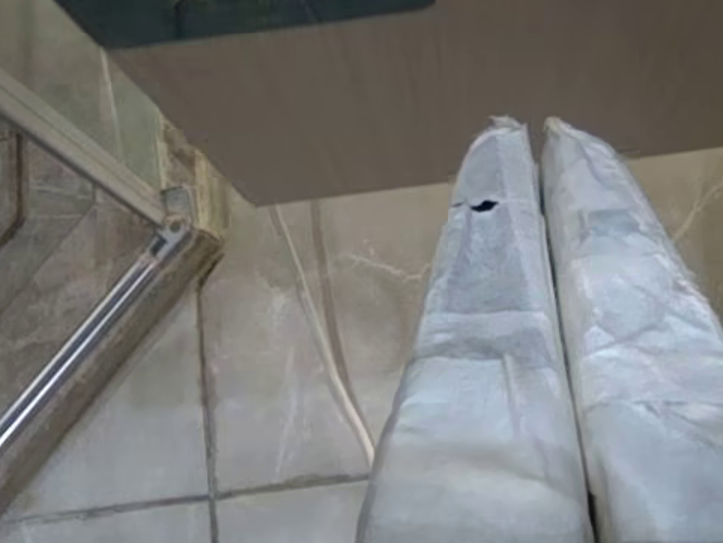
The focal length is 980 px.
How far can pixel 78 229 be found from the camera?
59.2 centimetres

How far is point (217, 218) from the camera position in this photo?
0.60 metres

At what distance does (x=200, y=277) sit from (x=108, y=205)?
0.07m

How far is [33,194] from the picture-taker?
602mm

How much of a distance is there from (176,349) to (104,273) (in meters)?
0.06

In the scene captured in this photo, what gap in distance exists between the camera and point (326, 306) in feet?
1.97

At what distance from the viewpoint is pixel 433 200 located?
60.2cm

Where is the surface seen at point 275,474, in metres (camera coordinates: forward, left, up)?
(0.584, 0.052, -0.118)

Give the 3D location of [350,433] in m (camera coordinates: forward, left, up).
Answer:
(0.585, 0.007, -0.095)

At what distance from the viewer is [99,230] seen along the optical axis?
588 millimetres

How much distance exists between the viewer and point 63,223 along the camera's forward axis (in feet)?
1.95

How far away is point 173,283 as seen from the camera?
586 millimetres

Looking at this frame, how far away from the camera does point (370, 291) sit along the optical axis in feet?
1.97

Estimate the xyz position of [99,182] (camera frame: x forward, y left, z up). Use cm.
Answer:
(48.4, 13.0, 4.5)
